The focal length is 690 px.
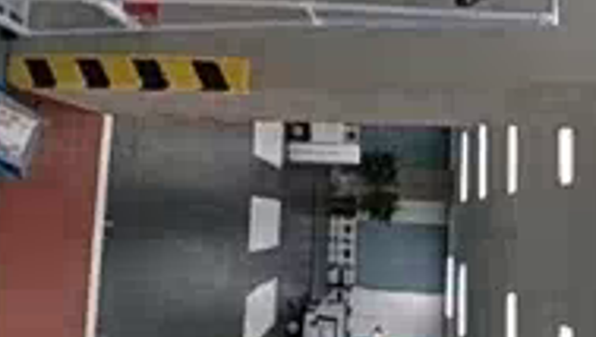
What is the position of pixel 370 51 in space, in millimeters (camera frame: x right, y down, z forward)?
(194, -327, 1941)

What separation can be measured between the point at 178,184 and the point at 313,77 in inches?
93.85

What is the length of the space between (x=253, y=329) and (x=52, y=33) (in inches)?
215.67

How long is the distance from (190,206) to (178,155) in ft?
1.525

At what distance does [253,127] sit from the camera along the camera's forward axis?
654.8 centimetres

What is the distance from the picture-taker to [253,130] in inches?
257.94

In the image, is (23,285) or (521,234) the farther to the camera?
(521,234)

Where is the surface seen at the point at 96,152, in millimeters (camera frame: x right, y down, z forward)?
(-893, -67, 2934)

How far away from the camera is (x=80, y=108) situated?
2770 mm

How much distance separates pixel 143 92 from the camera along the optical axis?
2102 millimetres

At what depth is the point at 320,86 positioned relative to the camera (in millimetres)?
1984

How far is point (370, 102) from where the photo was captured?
2.195m

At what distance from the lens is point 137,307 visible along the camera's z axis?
357.9cm

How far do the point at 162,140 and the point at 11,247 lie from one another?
1.646 metres

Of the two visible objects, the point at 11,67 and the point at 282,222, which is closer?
the point at 11,67

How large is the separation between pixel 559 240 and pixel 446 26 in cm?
499.3

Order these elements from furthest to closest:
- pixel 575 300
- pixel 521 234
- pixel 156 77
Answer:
pixel 521 234
pixel 575 300
pixel 156 77

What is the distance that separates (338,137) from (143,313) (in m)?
5.797

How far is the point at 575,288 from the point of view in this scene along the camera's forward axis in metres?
5.925

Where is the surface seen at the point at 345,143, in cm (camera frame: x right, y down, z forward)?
(57.8, -34.5, 919.8)

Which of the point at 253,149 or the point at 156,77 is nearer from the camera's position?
the point at 156,77

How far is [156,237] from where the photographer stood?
12.567ft

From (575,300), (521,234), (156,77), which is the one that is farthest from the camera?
(521,234)
